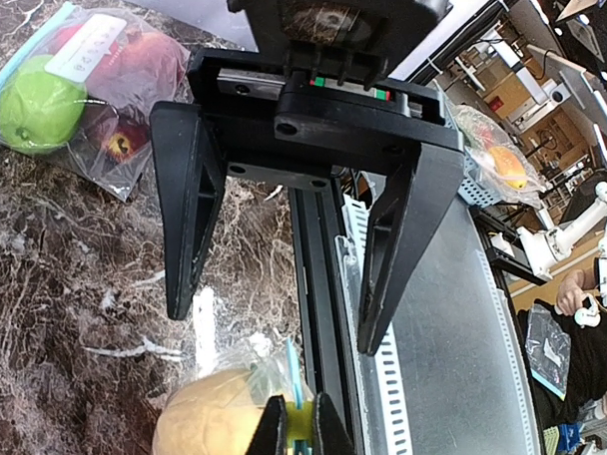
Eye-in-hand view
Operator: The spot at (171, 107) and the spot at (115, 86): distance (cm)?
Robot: Just about 15.9 centimetres.
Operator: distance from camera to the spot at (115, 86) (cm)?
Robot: The depth is 21.8 centimetres.
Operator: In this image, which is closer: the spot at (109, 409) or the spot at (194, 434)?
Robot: Should be the spot at (194, 434).
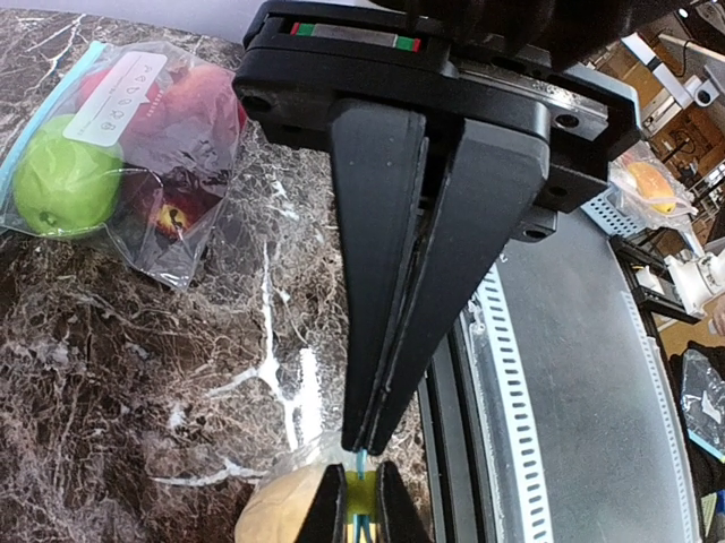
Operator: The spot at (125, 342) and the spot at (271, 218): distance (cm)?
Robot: Just about 14.9 centimetres.
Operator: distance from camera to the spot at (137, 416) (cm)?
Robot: The depth is 18.7 centimetres.
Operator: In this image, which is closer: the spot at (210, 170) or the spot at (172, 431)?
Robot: Should be the spot at (172, 431).
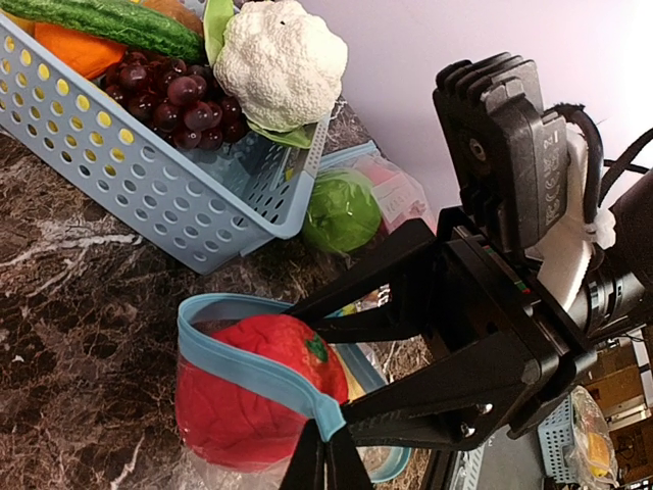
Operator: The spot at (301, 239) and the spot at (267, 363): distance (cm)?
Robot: Just about 23.0 centimetres.
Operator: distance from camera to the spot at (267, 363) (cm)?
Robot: The depth is 10.1 centimetres.
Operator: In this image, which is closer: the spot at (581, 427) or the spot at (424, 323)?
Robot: Should be the spot at (424, 323).
